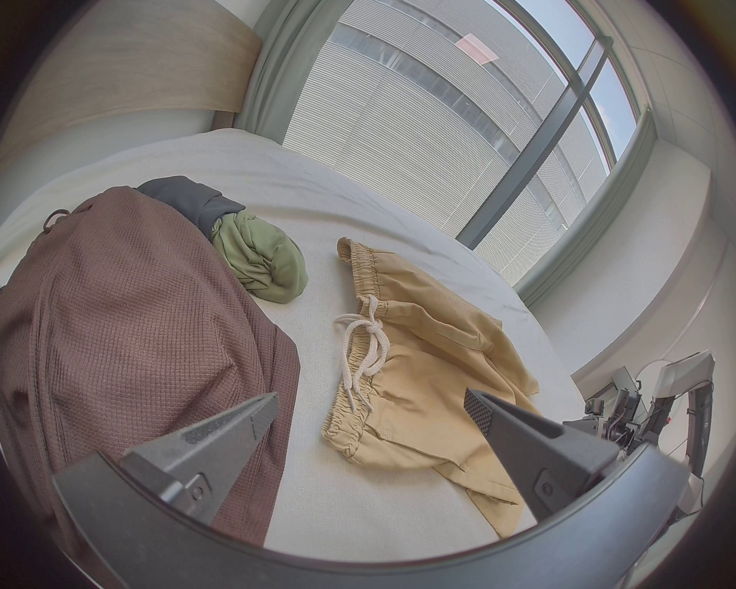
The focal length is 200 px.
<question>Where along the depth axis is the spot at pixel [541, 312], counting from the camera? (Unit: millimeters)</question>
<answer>1553</answer>
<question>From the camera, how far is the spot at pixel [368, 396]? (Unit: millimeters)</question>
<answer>169</answer>
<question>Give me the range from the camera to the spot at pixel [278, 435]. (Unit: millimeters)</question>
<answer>116</answer>
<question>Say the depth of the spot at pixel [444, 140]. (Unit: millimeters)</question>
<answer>948</answer>
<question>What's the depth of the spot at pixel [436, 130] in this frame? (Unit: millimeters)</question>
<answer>909</answer>
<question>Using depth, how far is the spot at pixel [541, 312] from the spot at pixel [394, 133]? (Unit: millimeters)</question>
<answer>1975</answer>
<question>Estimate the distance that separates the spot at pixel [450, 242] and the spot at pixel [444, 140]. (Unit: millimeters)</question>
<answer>635</answer>
